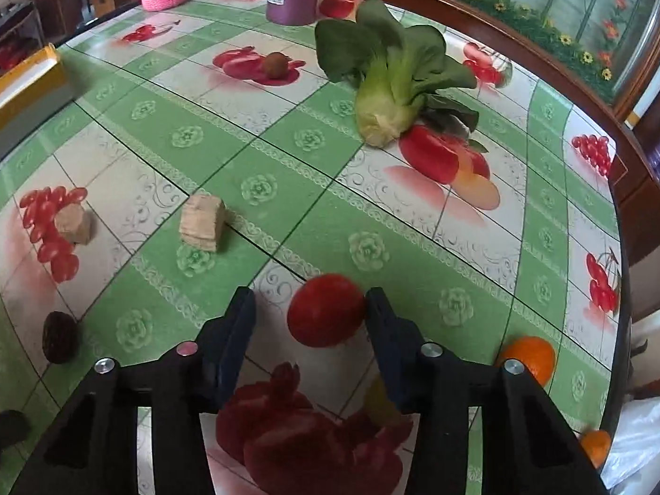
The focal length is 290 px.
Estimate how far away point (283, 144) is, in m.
0.181
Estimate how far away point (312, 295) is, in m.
0.109
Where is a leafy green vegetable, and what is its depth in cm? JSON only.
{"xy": [395, 65], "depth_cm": 17.0}
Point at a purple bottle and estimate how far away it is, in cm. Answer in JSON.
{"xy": [285, 1], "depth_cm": 26.8}
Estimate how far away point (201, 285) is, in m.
0.128
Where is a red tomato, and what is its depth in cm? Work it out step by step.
Pixel: (327, 309)
Opposite edges: (297, 292), (355, 332)
Apparent size = √((355 - 297)² + (332 - 292)²) = 70 px
True size ≈ 2.8 cm
Depth = focal length × true size / apparent size = 290 × 2.8 / 70 = 11.6 cm
